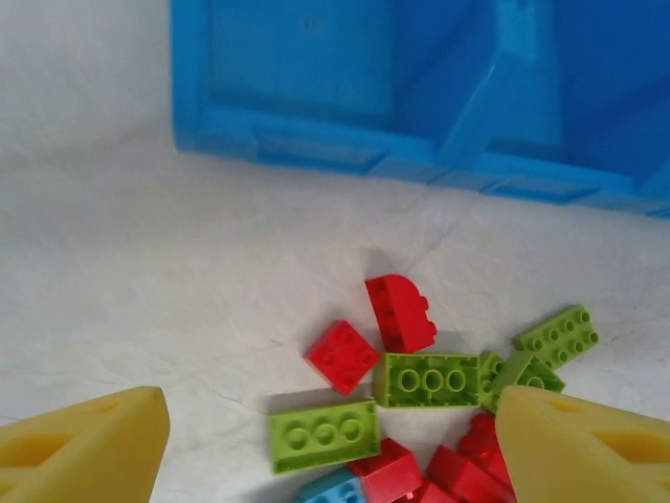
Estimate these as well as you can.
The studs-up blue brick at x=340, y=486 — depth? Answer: ~225 millimetres
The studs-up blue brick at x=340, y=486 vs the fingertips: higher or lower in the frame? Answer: Lower
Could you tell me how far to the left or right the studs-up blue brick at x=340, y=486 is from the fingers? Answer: 6 millimetres to the right
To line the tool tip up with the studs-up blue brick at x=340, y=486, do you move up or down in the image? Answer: Down
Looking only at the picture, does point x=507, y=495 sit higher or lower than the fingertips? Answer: Lower
